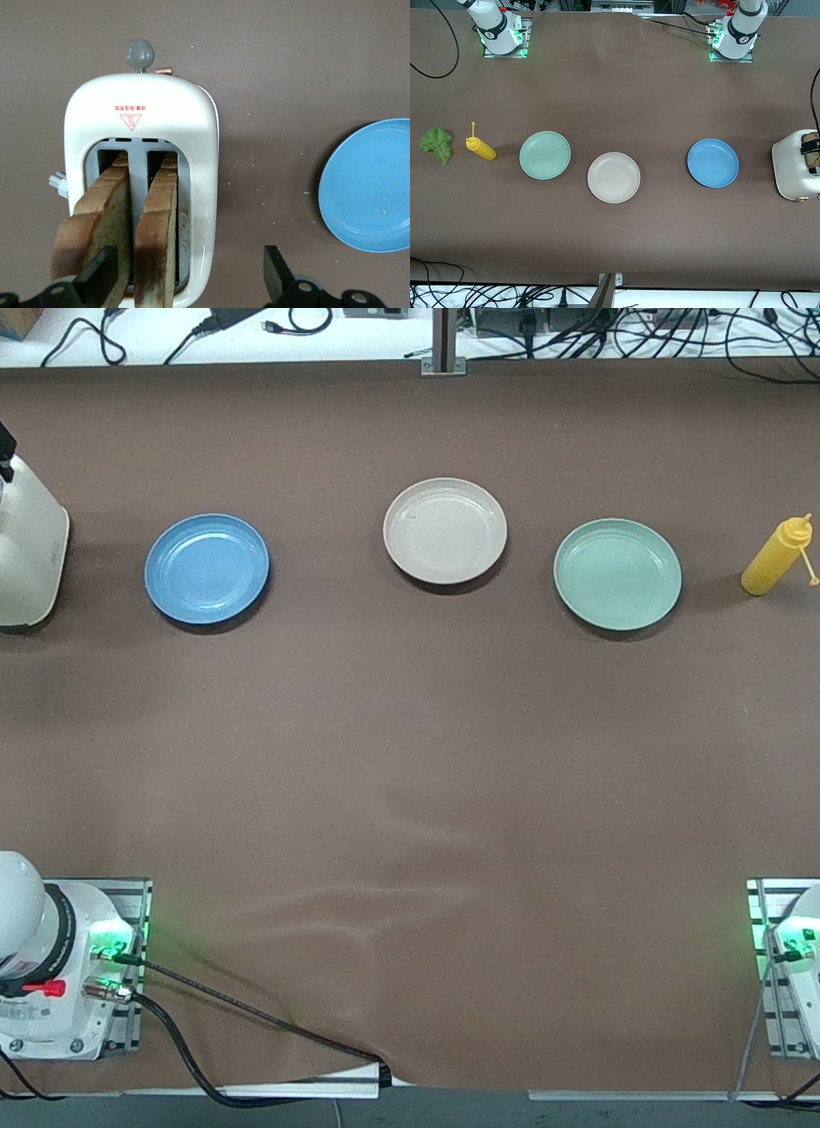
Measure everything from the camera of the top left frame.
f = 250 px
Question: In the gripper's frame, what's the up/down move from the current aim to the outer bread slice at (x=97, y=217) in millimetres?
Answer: Up: 23 millimetres.

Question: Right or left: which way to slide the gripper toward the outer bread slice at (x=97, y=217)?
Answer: Left.

